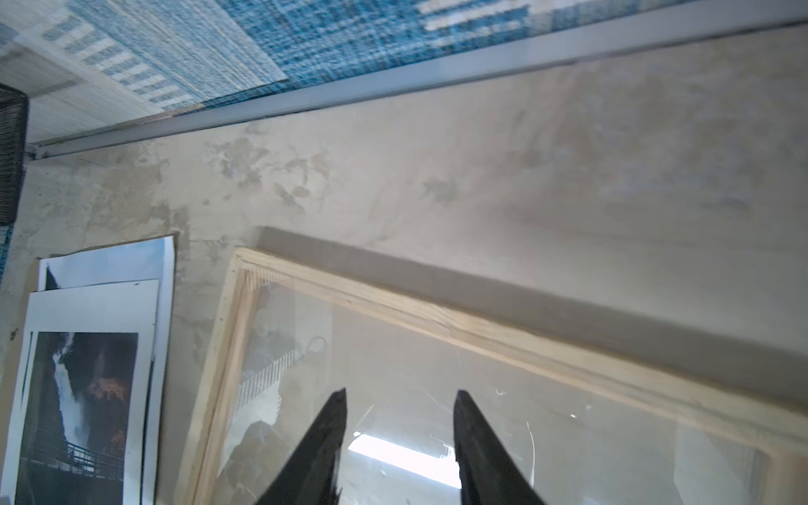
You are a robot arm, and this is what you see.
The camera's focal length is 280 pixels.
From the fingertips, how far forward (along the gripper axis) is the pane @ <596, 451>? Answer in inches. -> 0.8 inches
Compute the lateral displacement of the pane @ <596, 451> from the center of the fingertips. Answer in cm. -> right 9.9 centimetres
